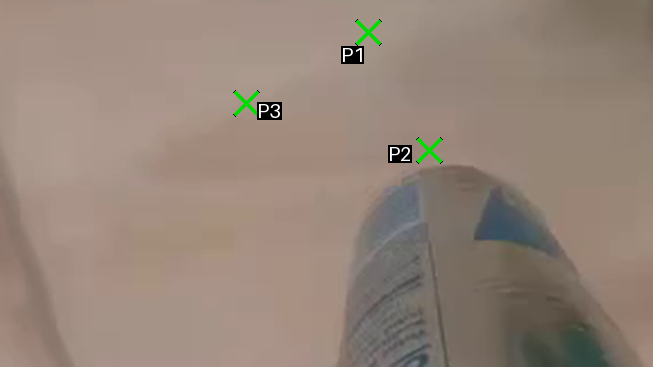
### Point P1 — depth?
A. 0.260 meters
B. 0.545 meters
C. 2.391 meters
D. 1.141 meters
A

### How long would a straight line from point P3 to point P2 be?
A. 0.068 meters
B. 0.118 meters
A

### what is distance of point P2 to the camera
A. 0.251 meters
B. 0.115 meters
A

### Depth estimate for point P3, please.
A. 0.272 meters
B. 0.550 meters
A

